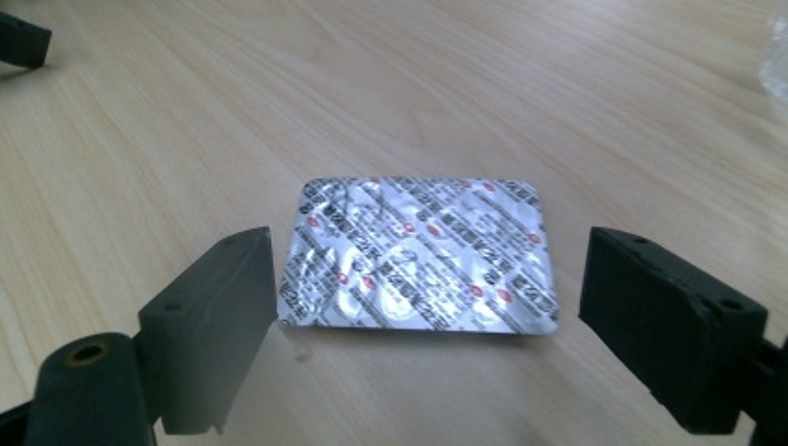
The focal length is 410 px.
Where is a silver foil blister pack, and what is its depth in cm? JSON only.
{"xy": [417, 255], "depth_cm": 13.2}
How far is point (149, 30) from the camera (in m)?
0.24
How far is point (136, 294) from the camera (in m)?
0.14
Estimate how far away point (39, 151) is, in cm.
18.4
